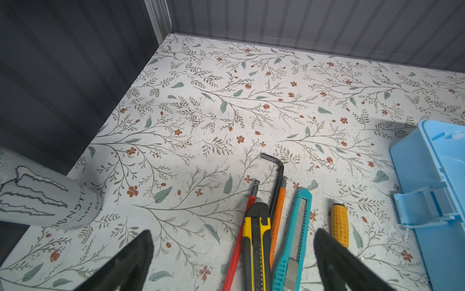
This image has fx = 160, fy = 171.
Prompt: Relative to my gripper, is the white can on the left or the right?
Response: left

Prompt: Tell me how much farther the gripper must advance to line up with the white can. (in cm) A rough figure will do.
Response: approx. 7 centimeters

